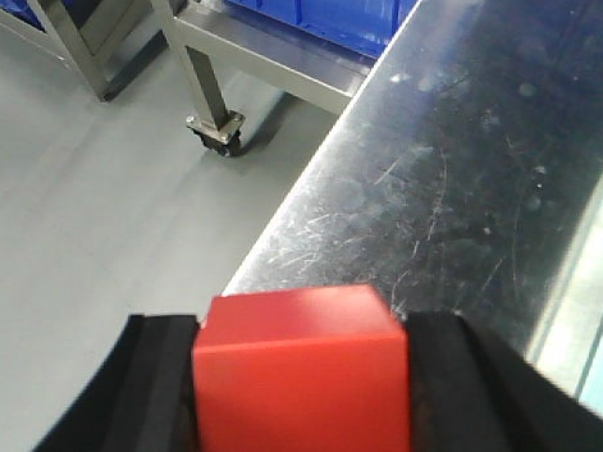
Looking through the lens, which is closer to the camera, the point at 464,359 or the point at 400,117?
the point at 464,359

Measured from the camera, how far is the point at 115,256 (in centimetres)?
118.0

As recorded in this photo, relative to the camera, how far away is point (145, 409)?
0.09m

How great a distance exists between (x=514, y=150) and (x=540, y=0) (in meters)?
0.10

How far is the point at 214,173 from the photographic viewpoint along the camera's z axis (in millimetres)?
1242

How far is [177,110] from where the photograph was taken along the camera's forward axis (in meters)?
1.32

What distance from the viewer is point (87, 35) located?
1235 millimetres

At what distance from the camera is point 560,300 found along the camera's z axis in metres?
0.26

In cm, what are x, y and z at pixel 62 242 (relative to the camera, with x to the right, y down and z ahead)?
(-45.3, 3.1, 120.4)

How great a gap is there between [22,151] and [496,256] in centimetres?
123.4

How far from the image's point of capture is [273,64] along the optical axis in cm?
83.0

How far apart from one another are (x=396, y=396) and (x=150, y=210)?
115.8 centimetres

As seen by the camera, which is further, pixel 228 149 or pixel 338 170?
pixel 228 149

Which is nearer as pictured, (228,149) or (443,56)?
(443,56)

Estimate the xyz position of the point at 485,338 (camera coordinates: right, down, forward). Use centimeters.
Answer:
(2.9, 1.8, 10.3)

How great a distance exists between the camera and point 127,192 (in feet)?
4.07

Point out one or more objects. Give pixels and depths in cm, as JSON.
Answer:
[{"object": "steel table", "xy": [503, 141], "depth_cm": 30.2}, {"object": "red cube", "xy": [306, 403], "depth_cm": 10.1}, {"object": "caster", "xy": [215, 131], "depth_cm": 118.5}]

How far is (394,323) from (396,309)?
167mm
